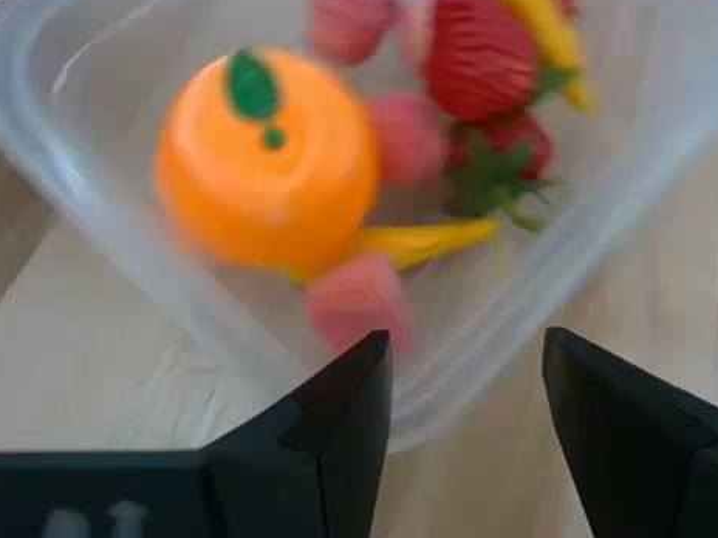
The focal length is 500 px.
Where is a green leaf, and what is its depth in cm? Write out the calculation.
Position in the image: (253, 88)
Edges: (229, 91), (272, 80)
Size in the image = √((272 - 229)² + (91 - 80)²) = 44 px
True size ≈ 1.0 cm
Distance from the camera = focal length · true size / size in the image = 500 · 1.0 / 44 = 11.4 cm
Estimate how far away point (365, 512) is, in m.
0.081
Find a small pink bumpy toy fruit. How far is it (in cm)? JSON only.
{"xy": [356, 297], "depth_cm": 13.2}
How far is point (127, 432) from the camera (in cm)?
13.7
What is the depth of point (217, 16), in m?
0.189
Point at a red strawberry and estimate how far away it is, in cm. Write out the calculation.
Position in the image: (483, 57)
Edges: (431, 46), (539, 60)
Size in the image = √((539 - 431)² + (60 - 46)²) = 109 px
True size ≈ 3.1 cm
Distance from the camera = focal length · true size / size in the image = 500 · 3.1 / 109 = 14.2 cm
